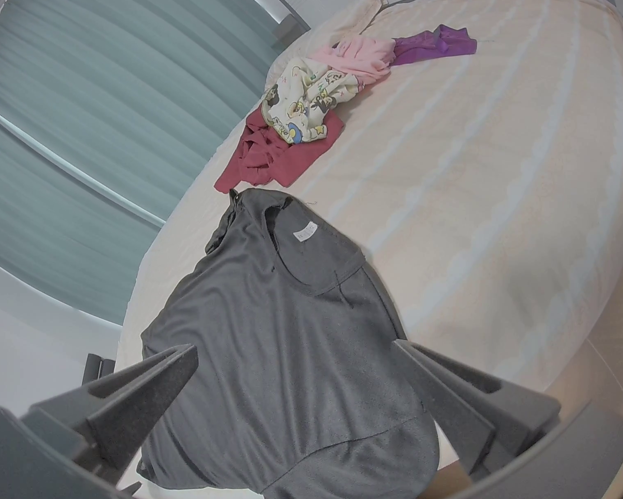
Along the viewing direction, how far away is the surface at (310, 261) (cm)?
Approximately 24.6 cm.
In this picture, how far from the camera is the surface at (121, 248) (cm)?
Depth: 145.4 cm.
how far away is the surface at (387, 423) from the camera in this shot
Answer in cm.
The camera is 12.2 cm from the surface at (387, 423).
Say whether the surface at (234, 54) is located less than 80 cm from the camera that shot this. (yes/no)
no
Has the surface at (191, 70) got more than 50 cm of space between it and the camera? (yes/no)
yes
